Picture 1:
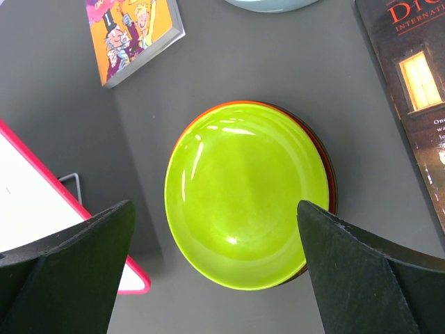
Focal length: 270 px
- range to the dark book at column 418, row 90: 174 mm.
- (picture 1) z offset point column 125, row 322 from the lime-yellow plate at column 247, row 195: 97 mm.
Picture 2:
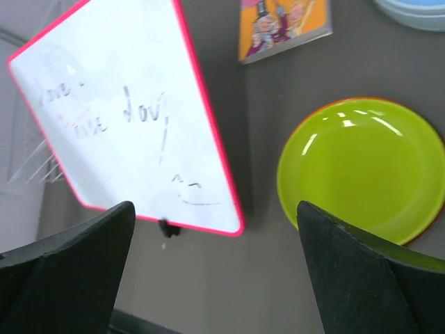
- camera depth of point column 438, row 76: 256 mm.
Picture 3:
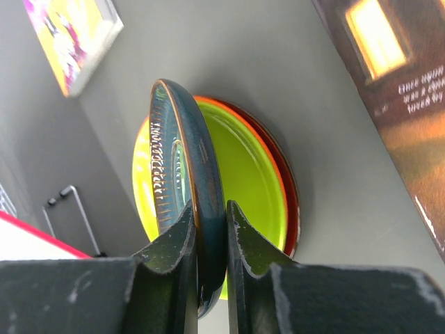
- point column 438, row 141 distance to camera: 122 mm.
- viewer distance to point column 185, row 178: 202 mm.
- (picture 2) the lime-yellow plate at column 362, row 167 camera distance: 269 mm.
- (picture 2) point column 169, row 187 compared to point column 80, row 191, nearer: Point column 169, row 187.
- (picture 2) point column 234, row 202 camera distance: 303 mm.
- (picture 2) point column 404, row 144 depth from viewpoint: 244 mm.
